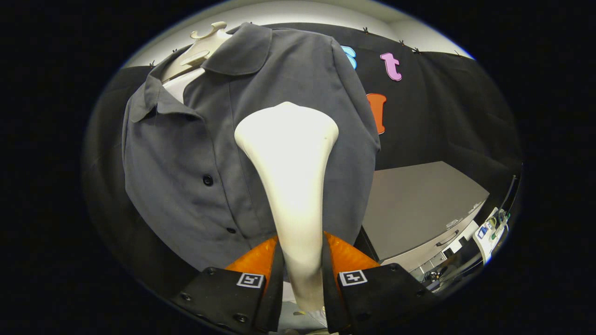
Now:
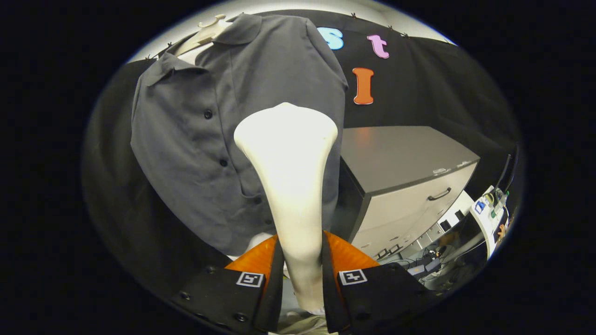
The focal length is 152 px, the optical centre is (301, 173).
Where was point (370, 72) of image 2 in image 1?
[383, 98]
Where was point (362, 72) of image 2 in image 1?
[375, 99]
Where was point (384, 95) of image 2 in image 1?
[395, 124]
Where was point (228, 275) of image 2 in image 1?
on the gripper
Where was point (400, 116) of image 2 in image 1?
[411, 145]
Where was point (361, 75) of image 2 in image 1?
[373, 102]
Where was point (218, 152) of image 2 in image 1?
[225, 221]
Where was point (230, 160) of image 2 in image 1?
[239, 230]
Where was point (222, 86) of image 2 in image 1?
[221, 143]
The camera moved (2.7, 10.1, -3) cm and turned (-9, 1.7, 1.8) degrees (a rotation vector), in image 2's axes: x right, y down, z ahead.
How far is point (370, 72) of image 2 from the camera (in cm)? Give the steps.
Same point in image 1: (383, 98)
Lens distortion: too large to triangulate
Depth ≈ 76.2 cm
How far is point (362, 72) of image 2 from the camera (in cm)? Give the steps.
Same point in image 1: (375, 99)
Lens distortion: too large to triangulate
Depth ≈ 76.2 cm
